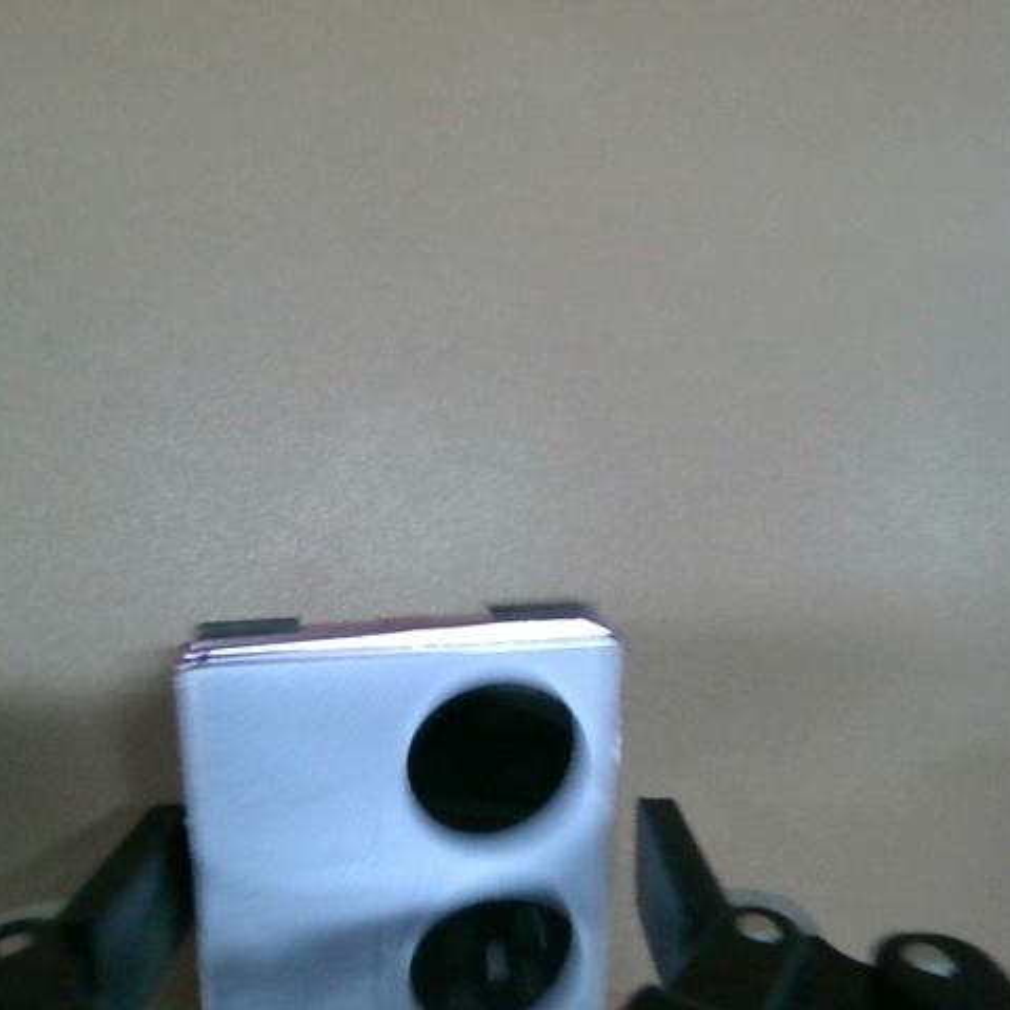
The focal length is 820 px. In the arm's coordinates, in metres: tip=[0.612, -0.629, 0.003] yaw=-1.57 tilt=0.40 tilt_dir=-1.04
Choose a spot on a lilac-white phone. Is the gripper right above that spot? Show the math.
Lilac-white phone: pixel (396, 813)
Spot straight below the gripper: (418, 822)
Gap right in the image ≈ -0.012 m
Gap up in the image ≈ 0.009 m
Image right, in the arm's axes = (cos(yaw), sin(yaw)) = (cos(-1.57), sin(-1.57)) = (0.001, -1.000)
Image up, in the arm's axes = (-sin(yaw), cos(yaw)) = (1.000, 0.001)
Move = gap right * image right + gap up * image up = -0.012 * (0.001, -1.000) + 0.009 * (1.000, 0.001) = (0.009, 0.012) m
Goal = tip + move = (0.612, -0.629) + (0.009, 0.012) = (0.621, -0.617) m
Distance to move = sqrt(0.009^2 + 0.012^2) = 0.015 m
Lined up (within 0.02 m)? 0.015 < 0.02, so yes
